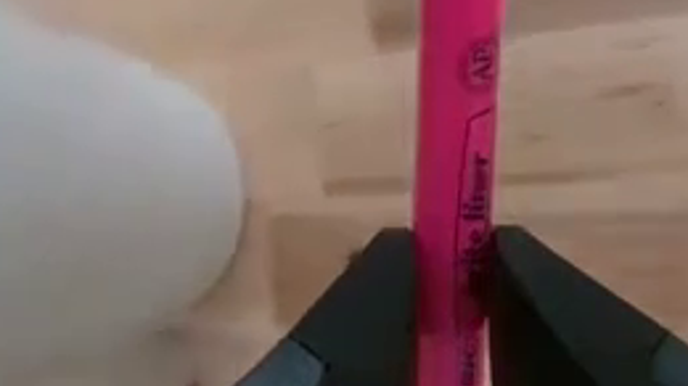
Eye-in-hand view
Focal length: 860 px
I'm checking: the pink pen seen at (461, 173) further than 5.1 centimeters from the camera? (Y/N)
Y.

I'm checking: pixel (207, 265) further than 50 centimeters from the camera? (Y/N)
N.

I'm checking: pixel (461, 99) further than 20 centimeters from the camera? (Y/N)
N.

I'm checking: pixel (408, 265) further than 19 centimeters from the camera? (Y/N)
N.

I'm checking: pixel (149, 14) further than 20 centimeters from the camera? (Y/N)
Y.

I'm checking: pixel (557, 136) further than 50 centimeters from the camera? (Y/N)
N.

